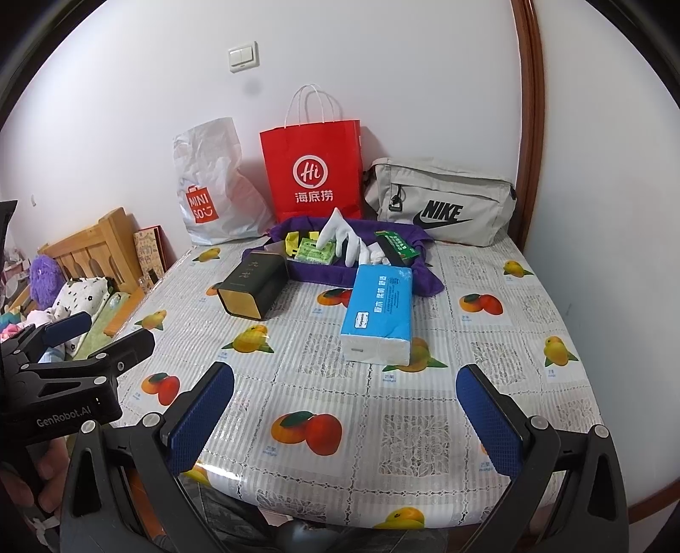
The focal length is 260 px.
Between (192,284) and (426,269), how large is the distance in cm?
49.4

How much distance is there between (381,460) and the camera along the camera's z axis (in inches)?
9.27

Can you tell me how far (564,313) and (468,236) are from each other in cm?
34.0

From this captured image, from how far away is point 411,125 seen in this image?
1.930 feet

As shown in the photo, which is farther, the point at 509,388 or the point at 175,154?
the point at 175,154

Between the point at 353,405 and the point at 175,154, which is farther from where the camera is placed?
the point at 175,154

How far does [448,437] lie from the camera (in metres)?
0.246

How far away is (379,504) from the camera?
0.644 ft

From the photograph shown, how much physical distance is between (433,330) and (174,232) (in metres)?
0.956

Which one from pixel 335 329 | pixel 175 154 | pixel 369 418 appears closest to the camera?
pixel 369 418

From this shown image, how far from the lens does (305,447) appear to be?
25.4 cm

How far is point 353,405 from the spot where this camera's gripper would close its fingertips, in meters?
0.196

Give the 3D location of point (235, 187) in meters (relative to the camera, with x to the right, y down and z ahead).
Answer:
(-0.266, -0.246, 0.559)

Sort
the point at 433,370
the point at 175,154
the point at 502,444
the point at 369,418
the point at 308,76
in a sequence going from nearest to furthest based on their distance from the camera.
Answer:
1. the point at 502,444
2. the point at 369,418
3. the point at 433,370
4. the point at 175,154
5. the point at 308,76

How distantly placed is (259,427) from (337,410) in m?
0.099

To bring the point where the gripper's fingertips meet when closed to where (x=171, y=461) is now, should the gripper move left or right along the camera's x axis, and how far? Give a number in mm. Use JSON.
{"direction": "left", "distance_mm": 55}

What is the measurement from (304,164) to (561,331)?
0.646m

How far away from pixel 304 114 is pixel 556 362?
78.9 centimetres

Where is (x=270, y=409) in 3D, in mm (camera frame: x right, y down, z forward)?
(-95, 150, 294)

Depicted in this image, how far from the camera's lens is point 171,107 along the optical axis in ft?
1.813

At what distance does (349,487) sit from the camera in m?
0.214

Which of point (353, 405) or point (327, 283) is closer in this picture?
point (353, 405)

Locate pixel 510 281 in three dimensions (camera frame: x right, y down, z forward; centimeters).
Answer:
(33.6, -1.6, 46.0)

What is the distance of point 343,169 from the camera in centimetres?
57.0

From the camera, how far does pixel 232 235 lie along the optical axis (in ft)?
2.047

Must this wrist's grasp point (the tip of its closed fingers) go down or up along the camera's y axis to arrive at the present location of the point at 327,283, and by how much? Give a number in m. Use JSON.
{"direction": "up", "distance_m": 0.046}

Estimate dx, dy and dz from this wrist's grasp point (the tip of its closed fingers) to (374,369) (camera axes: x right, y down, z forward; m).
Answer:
(0.037, 0.069, 0.207)
